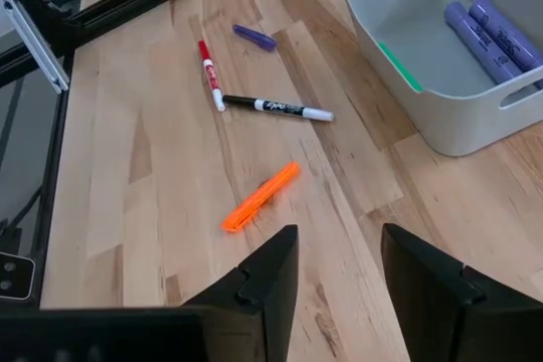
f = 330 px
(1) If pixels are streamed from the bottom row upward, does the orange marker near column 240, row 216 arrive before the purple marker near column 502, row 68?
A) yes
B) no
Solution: A
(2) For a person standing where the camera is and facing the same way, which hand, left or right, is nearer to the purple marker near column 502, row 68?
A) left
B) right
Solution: B
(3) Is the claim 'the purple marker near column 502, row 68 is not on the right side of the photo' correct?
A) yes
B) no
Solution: B
